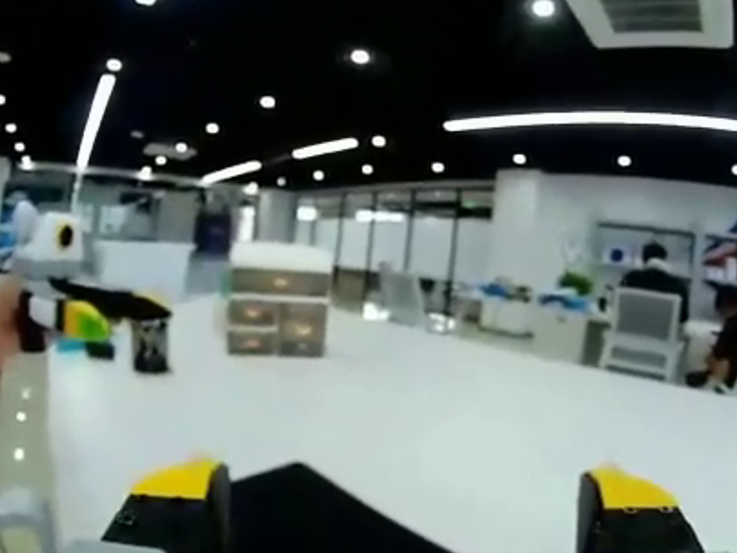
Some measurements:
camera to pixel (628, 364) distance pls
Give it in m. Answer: 1.97
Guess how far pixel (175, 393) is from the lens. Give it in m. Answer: 0.59
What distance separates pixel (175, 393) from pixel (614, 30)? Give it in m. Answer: 2.53
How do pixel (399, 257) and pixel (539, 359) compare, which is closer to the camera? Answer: pixel (539, 359)
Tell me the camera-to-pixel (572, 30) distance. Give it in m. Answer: 2.16
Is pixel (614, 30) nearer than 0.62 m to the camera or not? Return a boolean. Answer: False
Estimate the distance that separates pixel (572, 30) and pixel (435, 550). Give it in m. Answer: 3.18
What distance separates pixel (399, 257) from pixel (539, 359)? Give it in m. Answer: 5.13
